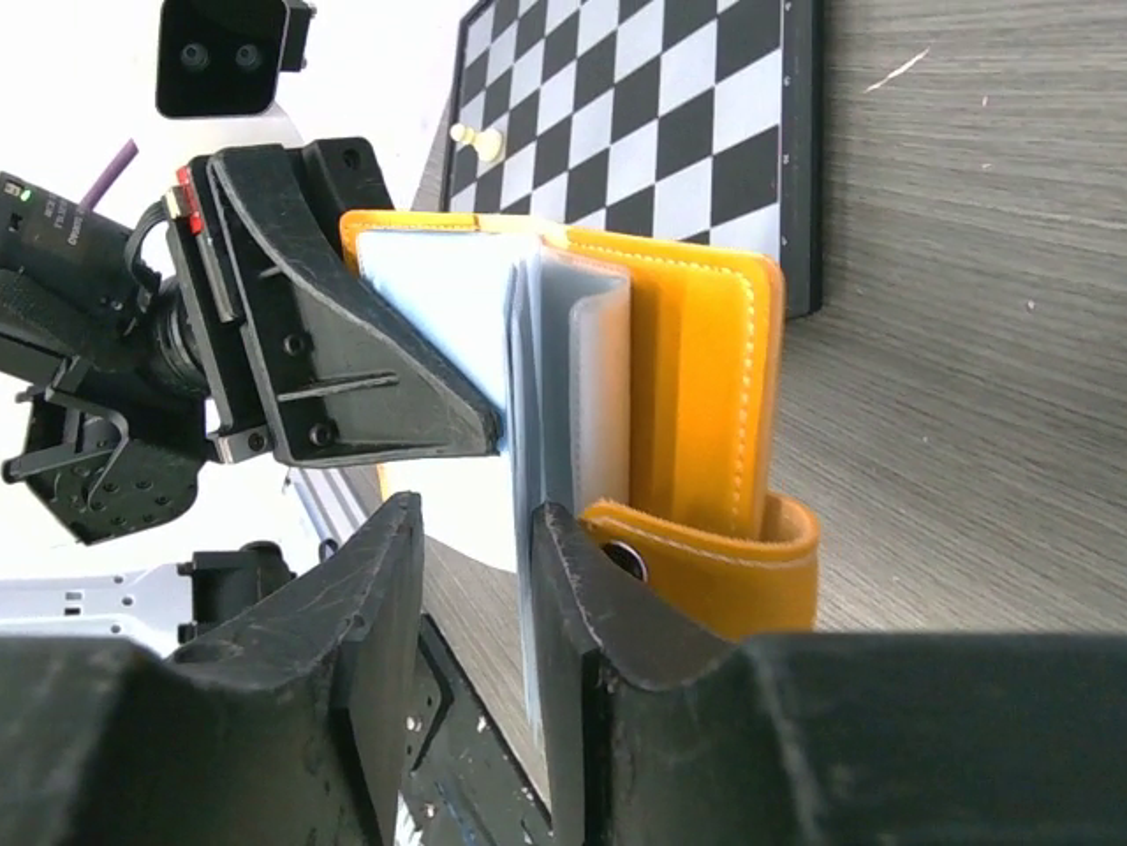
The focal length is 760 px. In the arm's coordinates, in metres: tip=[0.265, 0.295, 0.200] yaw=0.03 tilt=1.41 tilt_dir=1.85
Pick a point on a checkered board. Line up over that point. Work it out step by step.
Checkered board: pixel (643, 96)
Going straight down, the gripper lands at: (960, 601)
Gap right in the picture ≈ -0.081 m
Gap up in the picture ≈ 0.267 m
Picture right, in the arm's axes = (cos(yaw), sin(yaw)) = (cos(0.03), sin(0.03)) = (1.000, 0.030)
Picture up, in the arm's axes = (-sin(yaw), cos(yaw)) = (-0.030, 1.000)
Move = gap right · picture right + gap up · picture up = -0.081 · (1.000, 0.030) + 0.267 · (-0.030, 1.000) = (-0.089, 0.265) m
Target = tip + move = (0.265, 0.295) + (-0.089, 0.265) = (0.176, 0.560) m
Length of the move = √((-0.089)² + 0.265²) = 0.280 m
Lined up before the move (within 0.02 m)? 0.280 ≥ 0.02, so no
